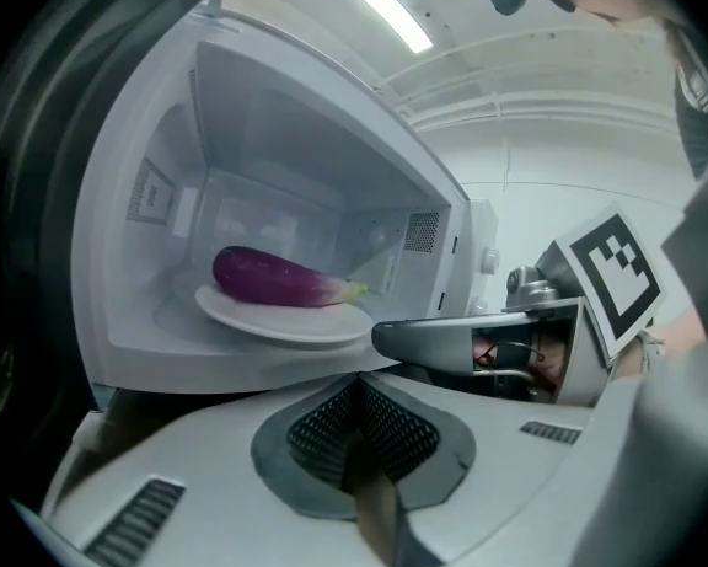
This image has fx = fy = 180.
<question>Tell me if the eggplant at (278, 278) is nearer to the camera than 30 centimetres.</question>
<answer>Yep</answer>
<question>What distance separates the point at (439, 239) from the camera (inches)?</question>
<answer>~8.6 inches</answer>
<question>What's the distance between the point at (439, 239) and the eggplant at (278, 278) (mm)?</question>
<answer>~191 millimetres</answer>
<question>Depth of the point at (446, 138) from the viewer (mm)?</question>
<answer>~1919 millimetres</answer>
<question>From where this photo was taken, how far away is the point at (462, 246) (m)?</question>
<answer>~0.229 metres</answer>
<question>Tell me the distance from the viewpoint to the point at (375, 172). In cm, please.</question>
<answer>~19.0 centimetres</answer>
